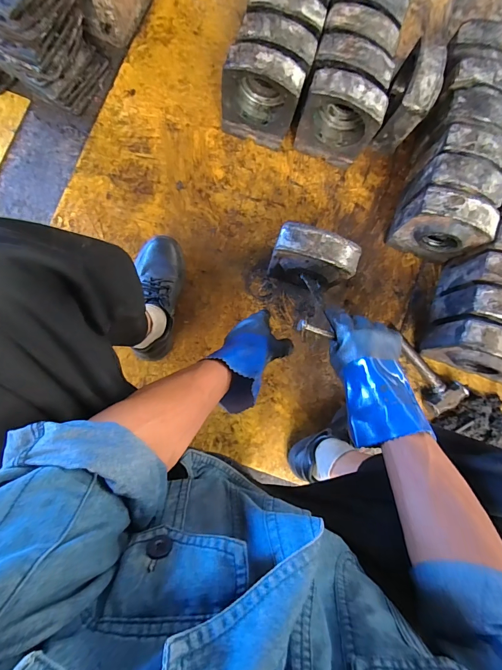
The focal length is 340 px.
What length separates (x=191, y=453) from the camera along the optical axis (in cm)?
40.1

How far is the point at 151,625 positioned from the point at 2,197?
0.889 meters

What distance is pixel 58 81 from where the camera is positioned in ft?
2.260

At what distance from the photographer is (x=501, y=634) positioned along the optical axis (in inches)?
10.61

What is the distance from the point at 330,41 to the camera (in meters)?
0.684

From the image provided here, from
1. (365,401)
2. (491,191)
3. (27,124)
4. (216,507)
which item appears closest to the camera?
(216,507)

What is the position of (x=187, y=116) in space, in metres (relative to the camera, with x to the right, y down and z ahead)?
(-0.154, -0.532, 0.818)

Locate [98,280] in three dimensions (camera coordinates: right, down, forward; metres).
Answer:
(-0.171, -0.061, 0.376)

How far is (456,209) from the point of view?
0.674m

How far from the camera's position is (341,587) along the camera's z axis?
30.3cm

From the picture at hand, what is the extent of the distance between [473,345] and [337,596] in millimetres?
566

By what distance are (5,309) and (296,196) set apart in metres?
0.724

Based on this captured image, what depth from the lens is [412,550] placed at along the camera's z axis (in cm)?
36.6

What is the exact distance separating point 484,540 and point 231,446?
1.719 feet

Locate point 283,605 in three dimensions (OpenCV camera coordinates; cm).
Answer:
(1.7, 14.7, 18.2)

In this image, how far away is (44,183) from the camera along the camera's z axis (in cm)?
77.4

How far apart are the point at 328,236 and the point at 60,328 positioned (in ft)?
1.641

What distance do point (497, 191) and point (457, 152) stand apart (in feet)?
0.384

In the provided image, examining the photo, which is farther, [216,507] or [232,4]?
[232,4]

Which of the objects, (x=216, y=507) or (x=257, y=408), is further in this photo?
(x=257, y=408)

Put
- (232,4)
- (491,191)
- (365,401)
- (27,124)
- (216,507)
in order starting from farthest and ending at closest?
(232,4)
(27,124)
(491,191)
(365,401)
(216,507)

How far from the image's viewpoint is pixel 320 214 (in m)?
0.847

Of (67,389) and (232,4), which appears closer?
(67,389)
